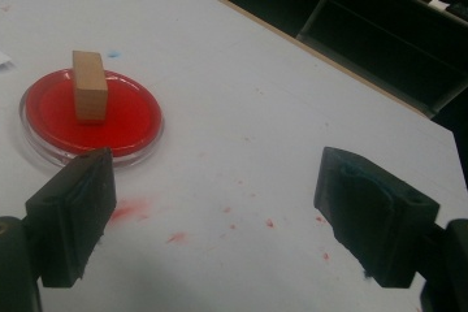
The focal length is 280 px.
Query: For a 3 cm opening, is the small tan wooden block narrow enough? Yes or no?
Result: yes
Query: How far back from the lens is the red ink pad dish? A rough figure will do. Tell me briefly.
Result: Depth: 14 cm.
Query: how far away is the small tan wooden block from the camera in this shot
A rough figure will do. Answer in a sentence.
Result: The camera is 14 cm from the small tan wooden block.
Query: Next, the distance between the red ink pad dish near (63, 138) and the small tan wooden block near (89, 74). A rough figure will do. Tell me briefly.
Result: 4 cm
